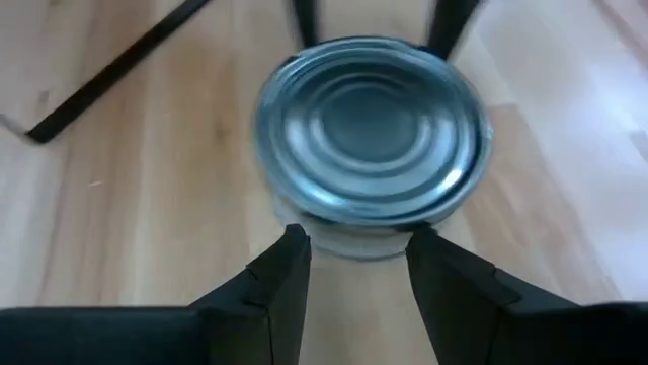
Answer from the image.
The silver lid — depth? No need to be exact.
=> 0.11 meters
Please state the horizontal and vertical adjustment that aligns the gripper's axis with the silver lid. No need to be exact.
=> 0.01 meters right; 0.03 meters up
